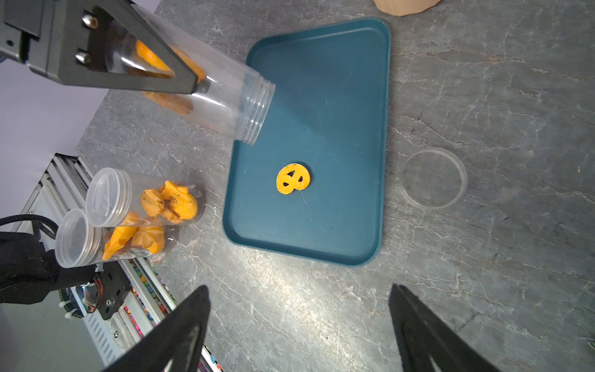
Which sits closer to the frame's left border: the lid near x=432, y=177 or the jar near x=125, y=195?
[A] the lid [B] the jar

[B]

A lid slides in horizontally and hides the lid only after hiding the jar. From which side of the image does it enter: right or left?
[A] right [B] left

[B]

